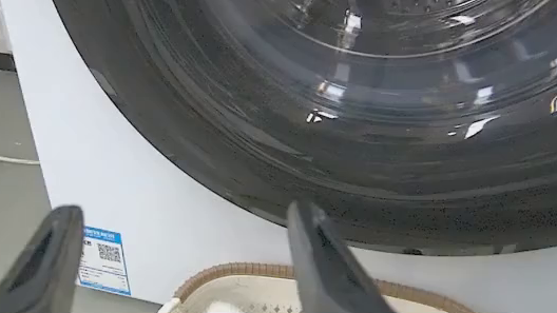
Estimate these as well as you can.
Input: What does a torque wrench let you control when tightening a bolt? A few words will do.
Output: How much twisting force is applied
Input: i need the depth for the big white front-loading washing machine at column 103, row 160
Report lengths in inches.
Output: 18.8 in.
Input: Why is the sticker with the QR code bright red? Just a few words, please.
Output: It's blue and white, not red.
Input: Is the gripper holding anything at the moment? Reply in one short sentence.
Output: No, its fingers are open with nothing gripped between them.
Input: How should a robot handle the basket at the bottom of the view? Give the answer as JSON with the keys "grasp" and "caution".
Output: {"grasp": "close the fingers gently over the rim", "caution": "keep it level so nothing inside spills out"}
